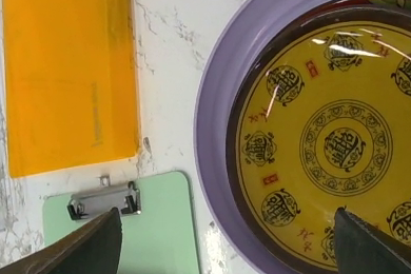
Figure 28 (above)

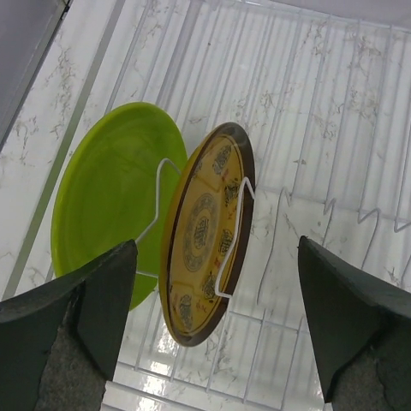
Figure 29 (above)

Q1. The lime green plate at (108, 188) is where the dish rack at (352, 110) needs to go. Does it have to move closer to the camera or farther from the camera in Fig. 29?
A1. closer

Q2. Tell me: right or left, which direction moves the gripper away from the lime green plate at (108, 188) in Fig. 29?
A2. right

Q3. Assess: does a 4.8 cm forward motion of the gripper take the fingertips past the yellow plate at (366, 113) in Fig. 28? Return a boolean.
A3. false

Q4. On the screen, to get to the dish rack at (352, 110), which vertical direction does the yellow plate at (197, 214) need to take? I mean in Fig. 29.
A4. up

